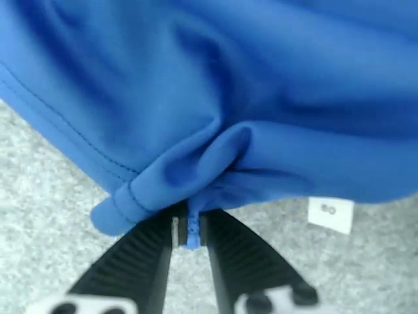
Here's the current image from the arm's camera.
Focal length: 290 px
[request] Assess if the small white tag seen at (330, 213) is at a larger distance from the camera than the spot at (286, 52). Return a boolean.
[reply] true
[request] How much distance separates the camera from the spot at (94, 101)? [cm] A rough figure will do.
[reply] approx. 11 cm
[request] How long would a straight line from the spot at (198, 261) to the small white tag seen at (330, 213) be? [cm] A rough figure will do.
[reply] approx. 6 cm
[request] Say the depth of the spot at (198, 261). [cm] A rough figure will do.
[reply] approx. 13 cm
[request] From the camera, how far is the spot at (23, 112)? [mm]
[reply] approx. 108 mm
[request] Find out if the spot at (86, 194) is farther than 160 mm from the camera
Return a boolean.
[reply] false
